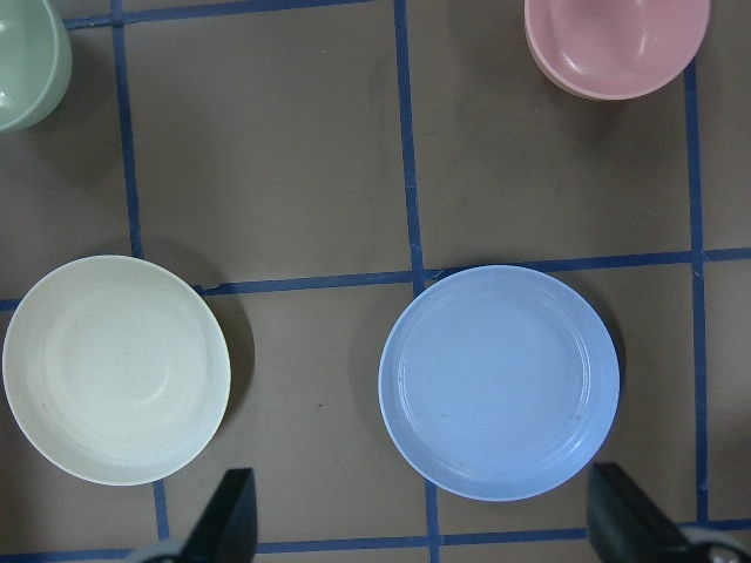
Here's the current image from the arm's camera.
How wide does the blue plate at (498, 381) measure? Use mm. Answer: Close to 200 mm.
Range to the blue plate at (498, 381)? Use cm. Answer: It's about 47 cm away.
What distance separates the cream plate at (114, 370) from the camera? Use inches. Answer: 19 in, roughly.
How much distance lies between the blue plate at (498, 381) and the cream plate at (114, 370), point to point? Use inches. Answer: I'd say 13 in.
